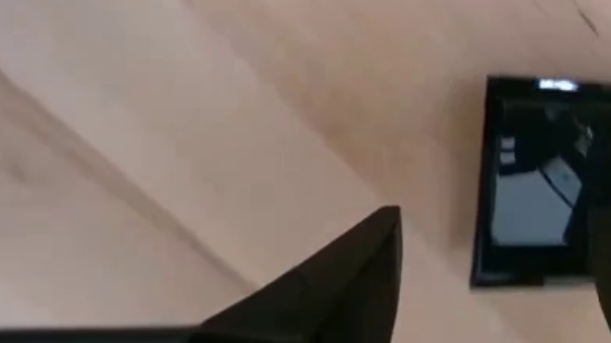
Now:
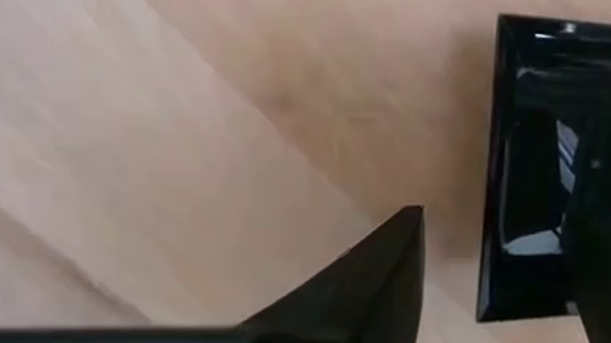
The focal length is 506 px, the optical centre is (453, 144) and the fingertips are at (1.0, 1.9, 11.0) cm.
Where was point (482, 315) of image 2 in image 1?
[475, 284]
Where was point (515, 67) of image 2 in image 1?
[502, 108]
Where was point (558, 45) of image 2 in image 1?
[536, 92]
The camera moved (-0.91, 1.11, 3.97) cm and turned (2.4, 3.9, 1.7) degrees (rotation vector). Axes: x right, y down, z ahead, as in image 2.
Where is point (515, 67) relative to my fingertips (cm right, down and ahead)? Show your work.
In image 1: (502, 108)
Lens distortion: small
With the camera's turn undone = (502, 108) rotated by (-2.4, -3.9, -1.7) degrees = (467, 128)
Parallax in y = 128 − 67 = 61 px
Pixels from centre = 128 − 144 = -16 px
Depth = (focal length × move down − pixels from centre × move ahead) / parallax = (506 × 1.11 − (-16) × 3.97) / 61 = (561.66 − (-63.52)) / 61 = 625.18 / 61 = 10.2 cm
Right of the camera = (x − centre x) × depth / focal length = (515 − 453) × 10.2 / 506 = 1.2 cm
Down from the camera = (y − centre y) × depth / focal length = (67 − 144) × 10.2 / 506 = -1.6 cm
Offset = (right, down, depth) − fingertips = (1.2, -1.6, 10.2) − (1.0, 1.9, 11.0) = (0.2, -3.5, -0.8) cm
Between the fingers? no
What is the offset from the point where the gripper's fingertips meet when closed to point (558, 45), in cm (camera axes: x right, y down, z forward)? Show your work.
In image 1: (536, 92)
Lens distortion: small
With the camera's turn undone = (536, 92) rotated by (-2.4, -3.9, -1.7) degrees = (499, 112)
Parallax in y = 112 − 45 = 67 px
Pixels from centre = 112 − 144 = -32 px
Depth = (focal length × move down − pixels from centre × move ahead) / parallax = (506 × 1.11 − (-32) × 3.97) / 67 = (561.66 − (-127.04)) / 67 = 688.7 / 67 = 10.3 cm
Right of the camera = (x − centre x) × depth / focal length = (558 − 453) × 10.3 / 506 = 2.1 cm
Down from the camera = (y − centre y) × depth / focal length = (45 − 144) × 10.3 / 506 = -2.0 cm
Offset = (right, down, depth) − fingertips = (2.1, -2.0, 10.3) − (1.0, 1.9, 11.0) = (1.1, -3.9, -0.7) cm
Between the fingers? no
